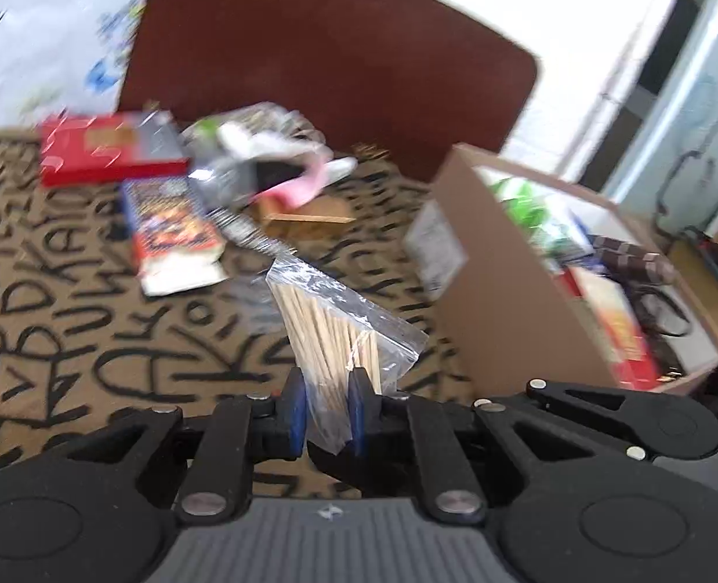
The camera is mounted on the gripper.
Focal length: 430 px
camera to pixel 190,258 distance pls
I'd estimate 30.3 cm.
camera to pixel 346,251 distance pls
I'd estimate 39.3 cm.
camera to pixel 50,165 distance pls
I'd estimate 28.6 cm.
